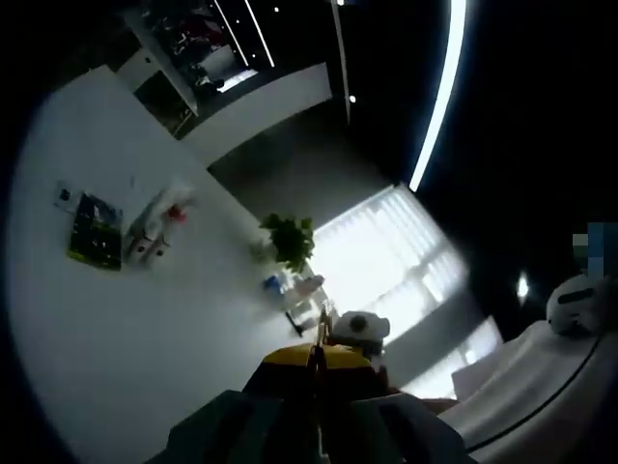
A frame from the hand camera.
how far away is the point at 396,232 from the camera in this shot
2.54 m.
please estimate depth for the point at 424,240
2.47 m.
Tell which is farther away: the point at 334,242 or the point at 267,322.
The point at 334,242.
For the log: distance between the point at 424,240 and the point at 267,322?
2.39 m.
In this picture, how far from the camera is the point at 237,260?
0.83 m.
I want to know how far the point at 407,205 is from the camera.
2.62 m.
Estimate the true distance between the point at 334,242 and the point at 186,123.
2.60 m.
